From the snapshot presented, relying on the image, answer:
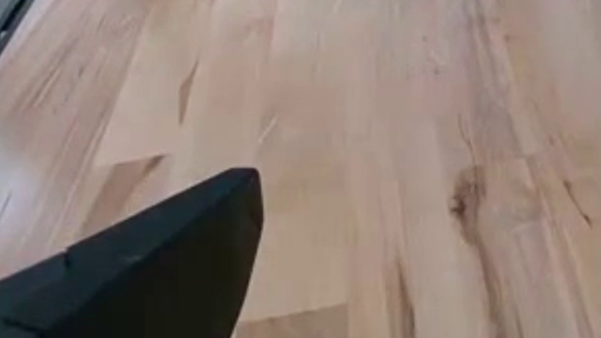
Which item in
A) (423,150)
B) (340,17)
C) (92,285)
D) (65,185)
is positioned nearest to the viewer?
(92,285)

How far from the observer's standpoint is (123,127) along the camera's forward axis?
387 mm

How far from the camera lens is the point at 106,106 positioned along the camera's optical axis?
406mm

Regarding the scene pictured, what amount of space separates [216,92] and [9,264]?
0.411 ft

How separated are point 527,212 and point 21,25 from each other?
380 mm

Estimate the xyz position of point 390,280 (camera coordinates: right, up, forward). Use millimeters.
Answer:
(36, -44, 271)

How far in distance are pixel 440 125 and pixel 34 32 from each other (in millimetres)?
304

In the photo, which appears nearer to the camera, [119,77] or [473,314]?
[473,314]

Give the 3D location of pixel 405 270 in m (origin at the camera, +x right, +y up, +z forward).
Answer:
(0.042, -0.040, 0.272)

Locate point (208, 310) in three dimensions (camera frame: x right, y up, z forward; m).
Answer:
(-0.011, -0.018, 0.093)

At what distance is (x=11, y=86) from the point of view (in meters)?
0.45

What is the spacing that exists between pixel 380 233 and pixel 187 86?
6.43 inches

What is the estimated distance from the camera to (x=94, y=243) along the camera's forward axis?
8.4 centimetres

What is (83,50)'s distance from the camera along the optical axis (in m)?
0.45

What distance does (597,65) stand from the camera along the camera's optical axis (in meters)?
0.31

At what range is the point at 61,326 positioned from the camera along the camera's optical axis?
0.219 ft

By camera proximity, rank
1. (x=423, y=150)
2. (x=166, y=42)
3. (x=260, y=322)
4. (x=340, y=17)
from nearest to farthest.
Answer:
(x=260, y=322)
(x=423, y=150)
(x=340, y=17)
(x=166, y=42)

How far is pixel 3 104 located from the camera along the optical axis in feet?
1.43

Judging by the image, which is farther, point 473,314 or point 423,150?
point 423,150

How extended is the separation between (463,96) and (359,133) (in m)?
0.05

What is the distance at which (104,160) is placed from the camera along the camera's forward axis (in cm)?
37.2

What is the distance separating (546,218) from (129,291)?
224mm

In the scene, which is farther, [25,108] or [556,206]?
[25,108]
